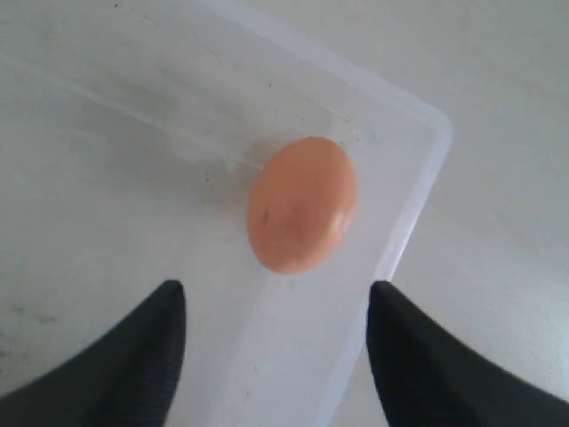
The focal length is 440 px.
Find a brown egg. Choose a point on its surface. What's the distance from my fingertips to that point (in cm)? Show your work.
Where the fingertips would meet: pixel (280, 310), depth ≈ 12.0 cm
Brown egg: pixel (303, 197), depth ≈ 16.0 cm
Forward = object depth − fingertip depth = 16.0 − 12.0 = 4.0 cm
Right of the fingertips ≈ 0.8 cm
Down from the fingertips ≈ -3.0 cm
Total distance = √(forward² + right² + down²) = √(4.0² + 0.8² + (-3.0)²) = 5.1 cm
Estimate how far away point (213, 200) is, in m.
0.196
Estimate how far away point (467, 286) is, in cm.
24.0
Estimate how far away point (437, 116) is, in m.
0.220
